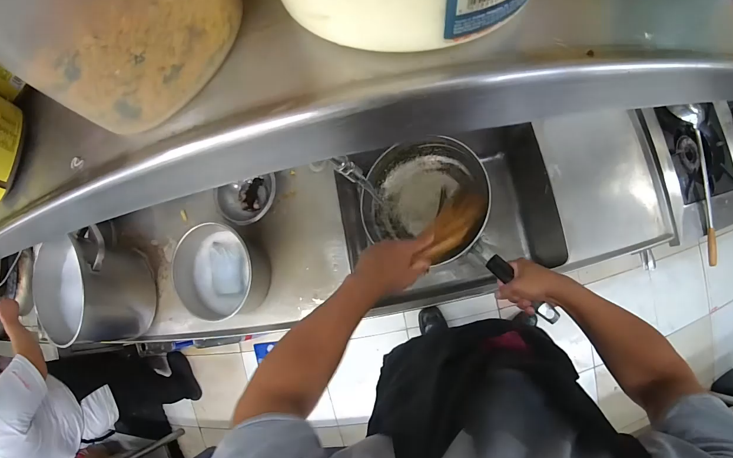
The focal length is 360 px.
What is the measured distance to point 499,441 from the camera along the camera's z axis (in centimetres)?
26.2

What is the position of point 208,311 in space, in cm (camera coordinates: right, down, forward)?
(-33.9, 17.6, 70.5)

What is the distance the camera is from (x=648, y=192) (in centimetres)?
63.9

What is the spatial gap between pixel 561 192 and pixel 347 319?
516 mm

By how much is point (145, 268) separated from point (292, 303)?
1.351 feet

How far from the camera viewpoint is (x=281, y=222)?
763 mm

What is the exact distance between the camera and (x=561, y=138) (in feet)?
2.266

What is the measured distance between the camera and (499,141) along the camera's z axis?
90.9 cm

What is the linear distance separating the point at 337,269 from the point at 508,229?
497mm

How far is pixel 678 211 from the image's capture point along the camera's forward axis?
26.26 inches

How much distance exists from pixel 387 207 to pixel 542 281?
0.385 m

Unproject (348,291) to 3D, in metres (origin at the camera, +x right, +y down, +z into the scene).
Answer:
(-0.028, 0.094, 0.541)

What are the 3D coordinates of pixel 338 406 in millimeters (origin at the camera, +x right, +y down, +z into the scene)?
(-140, 761, 1423)

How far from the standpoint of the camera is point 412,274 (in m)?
0.594

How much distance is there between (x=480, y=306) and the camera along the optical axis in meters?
1.369

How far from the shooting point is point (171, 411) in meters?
1.449
